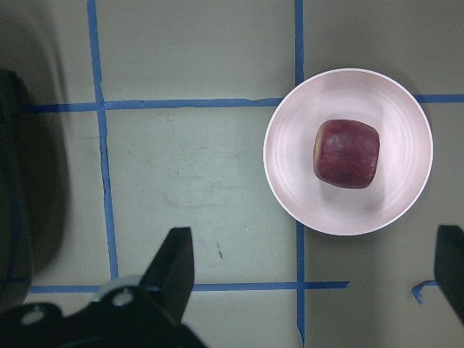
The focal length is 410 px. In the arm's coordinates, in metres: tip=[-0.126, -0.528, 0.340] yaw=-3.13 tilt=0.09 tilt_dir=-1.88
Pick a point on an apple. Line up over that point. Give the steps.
Apple: pixel (347, 145)
Spot straight below the gripper: (292, 137)
Gap right in the image ≈ 0.054 m
Gap up in the image ≈ 0.000 m
Image right, in the arm's axes = (cos(yaw), sin(yaw)) = (cos(-3.13), sin(-3.13)) = (-1.000, -0.012)
Image up, in the arm's axes = (-sin(yaw), cos(yaw)) = (0.012, -1.000)
Move = gap right × image right + gap up × image up = 0.054 × (-1.000, -0.012) + 0.000 × (0.012, -1.000) = (-0.054, -0.001) m
New position = tip + move = (-0.126, -0.528) + (-0.054, -0.001) = (-0.180, -0.529) m
Distance to move = √((-0.054)² + (-0.001)²) = 0.054 m
Already lined up (within 0.02 m)? 0.054 ≥ 0.02, so no
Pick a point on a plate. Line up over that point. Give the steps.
Plate: pixel (364, 96)
Spot straight below the gripper: (292, 137)
Gap right in the image ≈ 0.086 m
Gap up in the image ≈ 0.048 m
Image right, in the arm's axes = (cos(yaw), sin(yaw)) = (cos(-3.13), sin(-3.13)) = (-1.000, -0.012)
Image up, in the arm's axes = (-sin(yaw), cos(yaw)) = (0.012, -1.000)
Move = gap right × image right + gap up × image up = 0.086 × (-1.000, -0.012) + 0.048 × (0.012, -1.000) = (-0.085, -0.049) m
New position = tip + move = (-0.126, -0.528) + (-0.085, -0.049) = (-0.211, -0.577) m
Distance to move = √((-0.085)² + (-0.049)²) = 0.098 m
Already lined up (within 0.02 m)? 0.098 ≥ 0.02, so no
